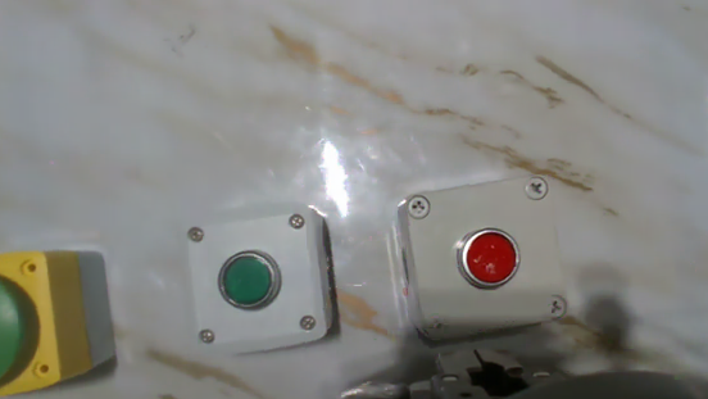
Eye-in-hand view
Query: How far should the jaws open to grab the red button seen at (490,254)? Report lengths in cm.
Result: About 2.5 centimeters.
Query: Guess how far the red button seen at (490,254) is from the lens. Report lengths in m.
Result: It's about 0.271 meters away.
